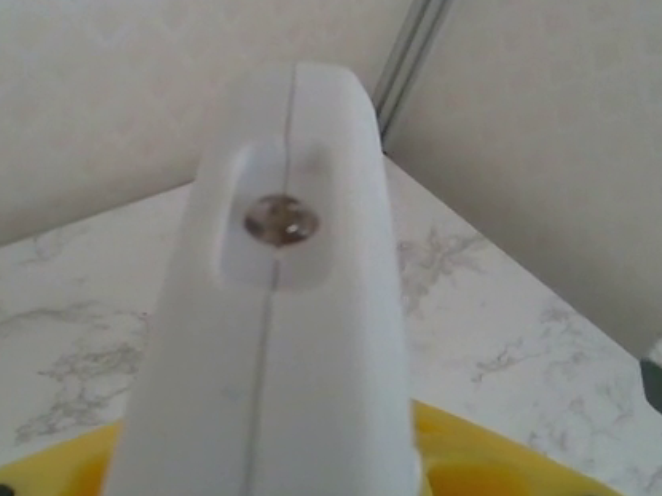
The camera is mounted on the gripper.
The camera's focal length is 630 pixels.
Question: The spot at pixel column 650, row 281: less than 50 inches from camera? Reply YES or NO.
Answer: YES

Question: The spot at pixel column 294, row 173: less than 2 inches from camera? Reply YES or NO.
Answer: NO

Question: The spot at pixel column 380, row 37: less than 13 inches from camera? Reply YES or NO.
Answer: NO

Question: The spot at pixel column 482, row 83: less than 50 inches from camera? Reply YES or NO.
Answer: YES

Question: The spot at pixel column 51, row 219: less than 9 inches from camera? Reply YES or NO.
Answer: NO

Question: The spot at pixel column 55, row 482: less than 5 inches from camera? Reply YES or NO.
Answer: YES

